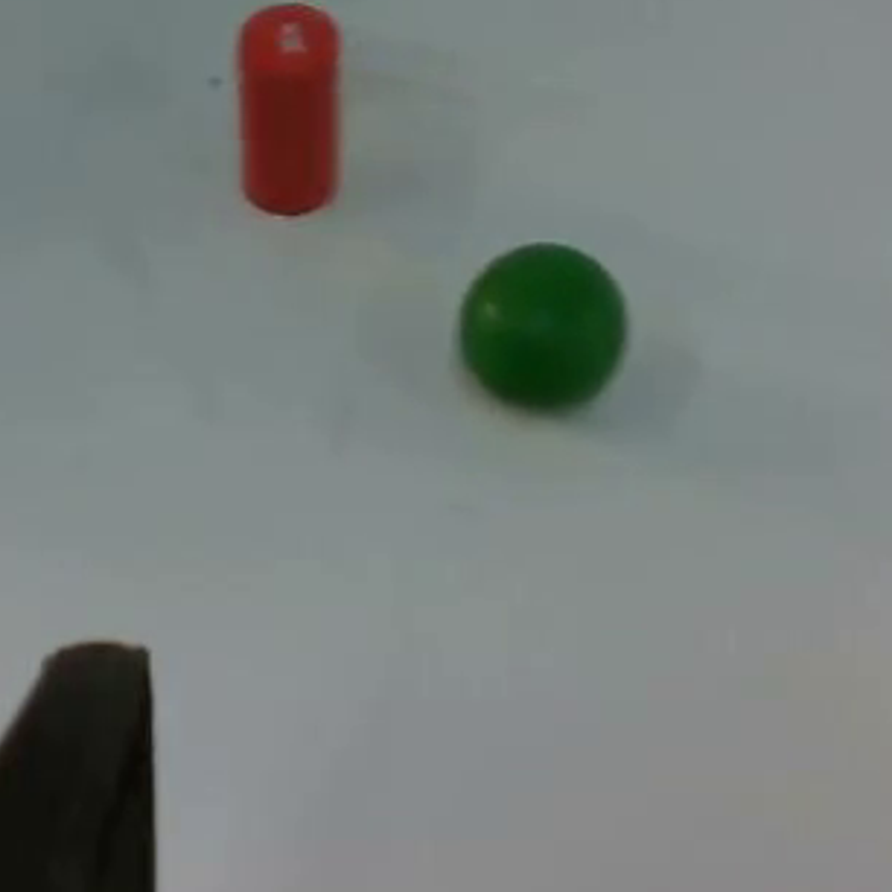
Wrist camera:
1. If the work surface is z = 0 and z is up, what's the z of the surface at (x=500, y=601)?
0 mm.
